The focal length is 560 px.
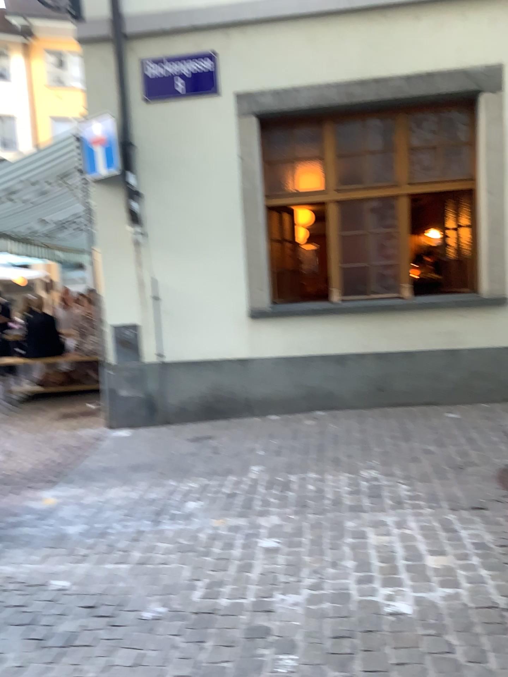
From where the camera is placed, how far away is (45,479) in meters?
4.46

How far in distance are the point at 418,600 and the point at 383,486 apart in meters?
1.30

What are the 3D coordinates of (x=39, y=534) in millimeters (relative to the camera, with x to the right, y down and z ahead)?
(-1294, 1234, 3418)

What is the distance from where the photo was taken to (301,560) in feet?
8.98

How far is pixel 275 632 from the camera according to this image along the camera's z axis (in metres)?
2.19

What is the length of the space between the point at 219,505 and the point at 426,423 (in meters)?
2.17

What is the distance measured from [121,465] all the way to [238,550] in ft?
6.38

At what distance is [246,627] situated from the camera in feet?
7.37

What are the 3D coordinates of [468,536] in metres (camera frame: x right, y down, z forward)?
(1.08, 1.04, 2.83)

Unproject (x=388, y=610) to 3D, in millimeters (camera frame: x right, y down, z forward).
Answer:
(546, 1123, 2258)

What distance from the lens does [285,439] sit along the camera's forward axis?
4859 millimetres

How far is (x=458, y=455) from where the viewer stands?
158 inches

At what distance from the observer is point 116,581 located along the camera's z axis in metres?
2.71

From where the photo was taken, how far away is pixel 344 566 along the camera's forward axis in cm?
264

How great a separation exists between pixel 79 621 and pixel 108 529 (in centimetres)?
100

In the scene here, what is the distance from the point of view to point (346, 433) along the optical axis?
4.81m
